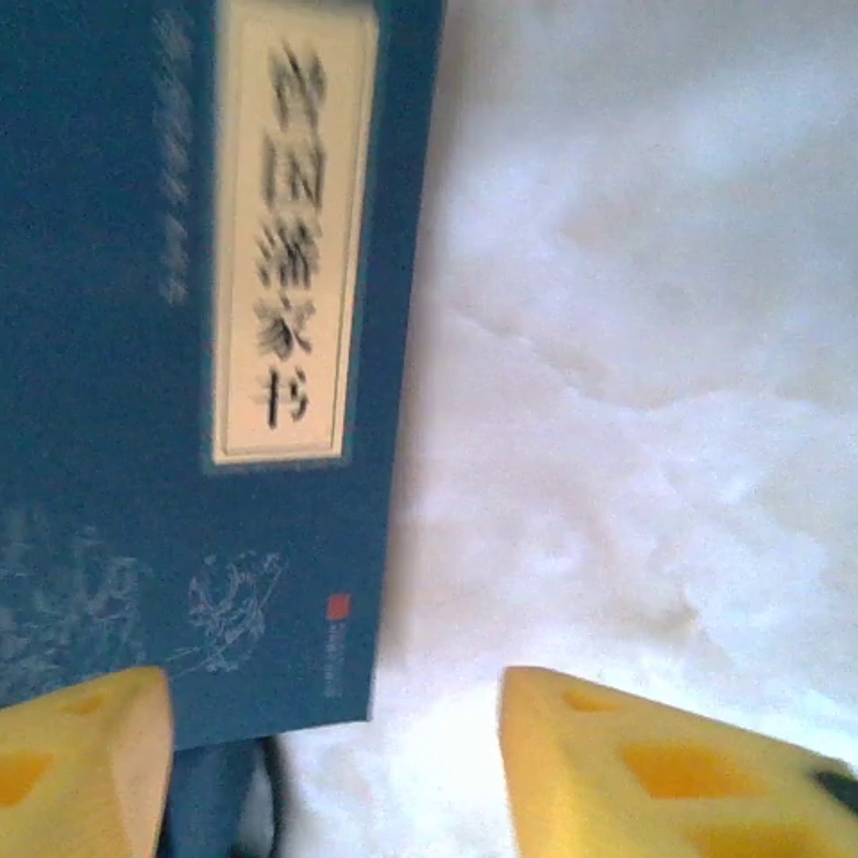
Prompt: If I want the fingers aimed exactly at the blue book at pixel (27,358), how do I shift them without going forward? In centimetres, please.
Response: 5.8 cm left, 2.8 cm up

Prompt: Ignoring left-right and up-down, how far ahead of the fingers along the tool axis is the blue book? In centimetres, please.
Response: 5.9 cm

